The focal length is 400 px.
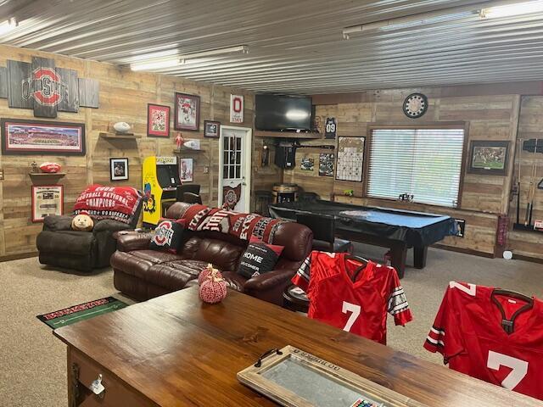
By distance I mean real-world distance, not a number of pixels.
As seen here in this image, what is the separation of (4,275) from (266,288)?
11.8ft

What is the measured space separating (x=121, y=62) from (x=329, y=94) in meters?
4.24

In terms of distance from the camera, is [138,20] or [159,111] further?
[159,111]

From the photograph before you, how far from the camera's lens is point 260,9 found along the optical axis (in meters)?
3.58

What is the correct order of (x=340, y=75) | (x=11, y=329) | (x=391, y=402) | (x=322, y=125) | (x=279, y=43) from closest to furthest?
(x=391, y=402) < (x=11, y=329) < (x=279, y=43) < (x=340, y=75) < (x=322, y=125)

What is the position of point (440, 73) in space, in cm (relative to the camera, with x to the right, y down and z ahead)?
(249, -192, 592)

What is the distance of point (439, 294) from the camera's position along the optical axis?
15.7 feet

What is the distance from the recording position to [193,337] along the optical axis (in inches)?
67.0

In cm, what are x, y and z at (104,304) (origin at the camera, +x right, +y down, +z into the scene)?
(-167, 102, 403)

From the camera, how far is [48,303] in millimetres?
4039

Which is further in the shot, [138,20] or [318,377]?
[138,20]

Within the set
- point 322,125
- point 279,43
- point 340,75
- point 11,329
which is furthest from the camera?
point 322,125

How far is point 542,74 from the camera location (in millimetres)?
5703

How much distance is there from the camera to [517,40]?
4125mm

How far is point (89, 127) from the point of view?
610cm

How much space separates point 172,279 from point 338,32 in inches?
116

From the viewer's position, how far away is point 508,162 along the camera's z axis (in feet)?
21.1

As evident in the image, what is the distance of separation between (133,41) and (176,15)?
1.26m

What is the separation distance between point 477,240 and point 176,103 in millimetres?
5776

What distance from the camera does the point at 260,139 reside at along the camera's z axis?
896 centimetres

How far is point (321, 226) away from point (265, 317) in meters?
2.62

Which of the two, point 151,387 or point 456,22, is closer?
point 151,387

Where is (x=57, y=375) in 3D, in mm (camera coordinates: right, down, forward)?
(-1494, 1198, 2803)
